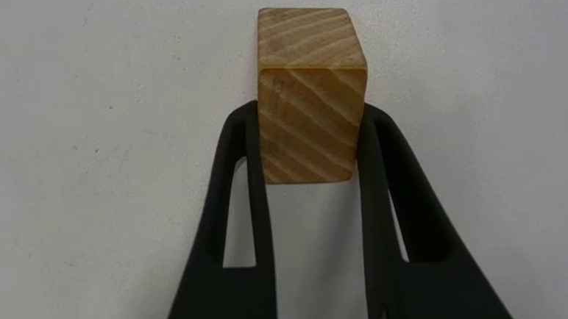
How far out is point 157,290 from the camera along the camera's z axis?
127mm

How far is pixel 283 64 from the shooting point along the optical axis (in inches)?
4.14

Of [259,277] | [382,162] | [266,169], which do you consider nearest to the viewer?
[259,277]

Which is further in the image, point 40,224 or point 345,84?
point 40,224

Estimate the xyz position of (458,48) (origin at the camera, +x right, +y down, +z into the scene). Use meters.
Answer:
(0.049, -0.032, 0.134)

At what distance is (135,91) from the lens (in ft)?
0.432

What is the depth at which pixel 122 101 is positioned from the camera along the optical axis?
0.131 m

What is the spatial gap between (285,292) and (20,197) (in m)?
0.076

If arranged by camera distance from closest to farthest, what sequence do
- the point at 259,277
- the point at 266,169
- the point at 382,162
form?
the point at 259,277 → the point at 382,162 → the point at 266,169

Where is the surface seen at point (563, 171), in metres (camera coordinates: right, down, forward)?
(0.077, 0.003, 0.131)

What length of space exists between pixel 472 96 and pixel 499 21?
2.4cm

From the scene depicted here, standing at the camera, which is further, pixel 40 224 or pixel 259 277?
pixel 40 224

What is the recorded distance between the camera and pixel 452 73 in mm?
133

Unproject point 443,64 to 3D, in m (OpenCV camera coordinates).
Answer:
(0.045, -0.027, 0.134)

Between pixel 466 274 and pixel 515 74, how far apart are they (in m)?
0.079

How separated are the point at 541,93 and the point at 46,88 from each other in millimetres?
139

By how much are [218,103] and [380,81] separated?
46 mm

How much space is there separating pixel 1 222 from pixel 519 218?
14.0 centimetres

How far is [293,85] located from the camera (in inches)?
4.19

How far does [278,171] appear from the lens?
123 millimetres

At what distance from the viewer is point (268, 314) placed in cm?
7.2

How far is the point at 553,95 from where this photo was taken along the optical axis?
133 millimetres

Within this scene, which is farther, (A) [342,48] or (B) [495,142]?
(B) [495,142]
